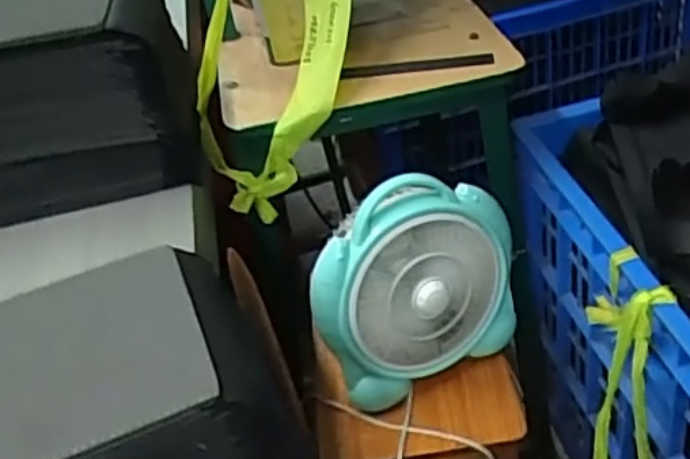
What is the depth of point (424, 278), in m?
0.826
